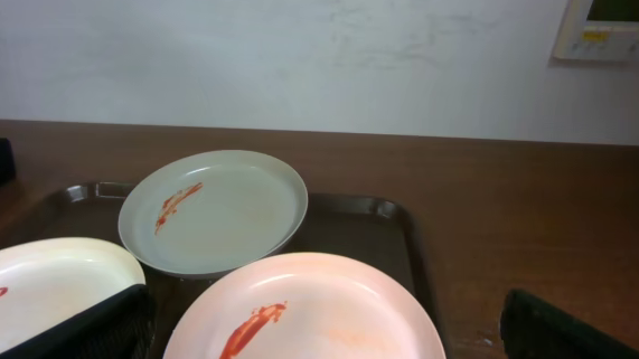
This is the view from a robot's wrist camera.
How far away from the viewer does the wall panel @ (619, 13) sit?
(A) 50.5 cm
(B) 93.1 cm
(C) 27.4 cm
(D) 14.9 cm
(A)
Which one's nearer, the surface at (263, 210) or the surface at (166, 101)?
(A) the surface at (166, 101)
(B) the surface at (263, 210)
(B)
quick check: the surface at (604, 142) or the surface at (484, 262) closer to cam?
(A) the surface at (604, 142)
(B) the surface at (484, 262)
(B)
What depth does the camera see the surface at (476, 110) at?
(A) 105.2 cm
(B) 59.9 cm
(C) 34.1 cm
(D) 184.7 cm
(B)
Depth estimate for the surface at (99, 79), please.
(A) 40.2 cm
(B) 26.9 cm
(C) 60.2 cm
(C)
